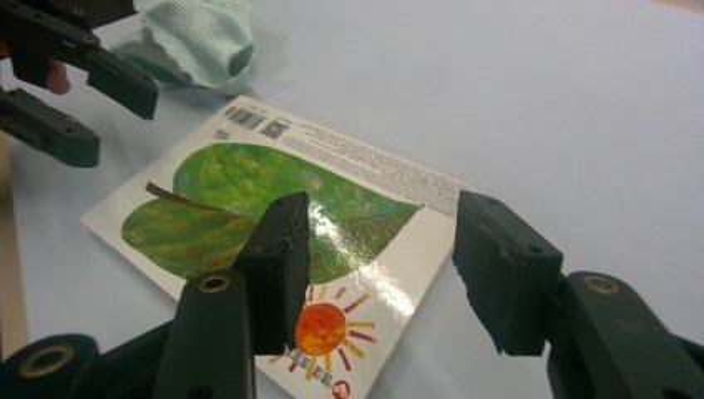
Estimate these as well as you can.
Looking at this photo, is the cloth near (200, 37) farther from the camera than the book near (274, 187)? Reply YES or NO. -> YES.
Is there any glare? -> Yes, on the glossy cover
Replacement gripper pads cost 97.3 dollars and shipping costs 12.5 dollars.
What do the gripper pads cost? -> The replacement gripper pads cost 97.3 dollars.
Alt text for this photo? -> Black gripper jaws reach toward a book with a green leaf and an orange sun on its cover, near a pale-green cloth.
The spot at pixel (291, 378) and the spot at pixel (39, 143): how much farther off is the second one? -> The front-to-back separation from the spot at pixel (291, 378) back to the spot at pixel (39, 143) is 2.7 cm.
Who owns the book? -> Can't tell from the photo
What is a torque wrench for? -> It tightens a bolt or nut to a specific torque.
